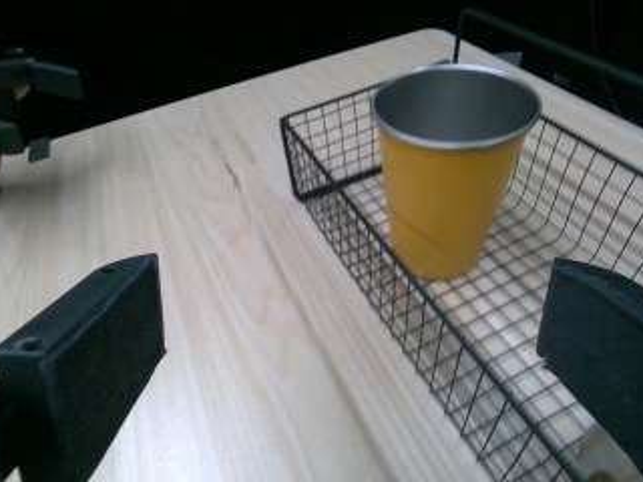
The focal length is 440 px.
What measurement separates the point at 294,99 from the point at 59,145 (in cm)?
26.5

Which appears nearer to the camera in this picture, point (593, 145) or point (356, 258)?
point (593, 145)

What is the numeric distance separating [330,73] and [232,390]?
40.3 cm

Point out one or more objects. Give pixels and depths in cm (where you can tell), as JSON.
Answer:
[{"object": "yellow cup", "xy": [455, 185], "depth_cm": 22.1}, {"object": "black wire basket", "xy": [336, 205]}]

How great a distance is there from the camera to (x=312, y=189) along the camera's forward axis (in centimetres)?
37.0

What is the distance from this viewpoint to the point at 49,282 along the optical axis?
325 millimetres

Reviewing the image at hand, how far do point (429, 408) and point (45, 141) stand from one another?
1.582 ft

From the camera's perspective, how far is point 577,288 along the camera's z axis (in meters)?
0.082

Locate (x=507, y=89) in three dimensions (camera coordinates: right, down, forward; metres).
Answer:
(0.104, -0.085, 0.246)

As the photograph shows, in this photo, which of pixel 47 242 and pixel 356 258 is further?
pixel 47 242

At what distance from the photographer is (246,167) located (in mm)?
406

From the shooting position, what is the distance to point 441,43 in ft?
1.827

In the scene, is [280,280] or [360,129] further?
[360,129]

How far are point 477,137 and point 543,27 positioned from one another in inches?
53.32

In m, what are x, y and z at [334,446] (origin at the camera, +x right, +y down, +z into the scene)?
(0.007, 0.106, 0.224)

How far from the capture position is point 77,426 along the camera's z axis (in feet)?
0.204

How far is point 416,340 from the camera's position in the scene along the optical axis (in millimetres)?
263

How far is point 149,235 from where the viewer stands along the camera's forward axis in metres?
0.352
